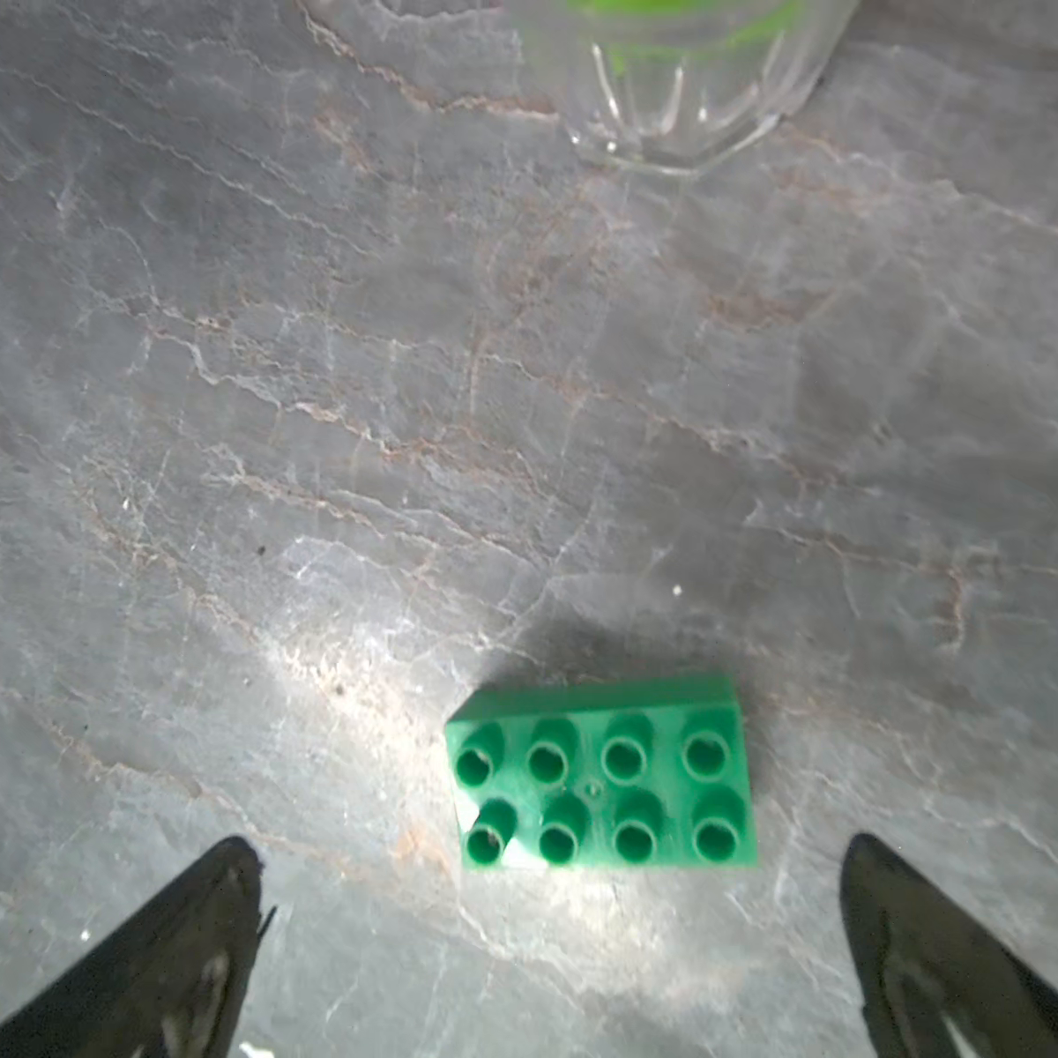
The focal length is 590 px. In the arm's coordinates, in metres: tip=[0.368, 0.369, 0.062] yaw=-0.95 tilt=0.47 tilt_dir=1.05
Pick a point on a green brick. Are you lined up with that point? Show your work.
Green brick: pixel (599, 773)
Where the gripper would land: (583, 776)
Offset right in the image ≈ 0.003 m
Offset up in the image ≈ 0.000 m
Image right, in the arm's axes = (cos(yaw), sin(yaw)) = (cos(-0.95), sin(-0.95)) = (0.582, -0.813)
Image up, in the arm's axes = (-sin(yaw), cos(yaw)) = (0.813, 0.582)
Move = offset right × image right + offset up × image up = 0.003 × (0.582, -0.813) + 0.000 × (0.813, 0.582) = (0.002, -0.002) m
Target = tip + move = (0.368, 0.369) + (0.002, -0.002) = (0.370, 0.367) m
Distance to move = √(0.002² + (-0.002)²) = 0.003 m
Lined up (within 0.02 m)? 0.003 < 0.02, so yes
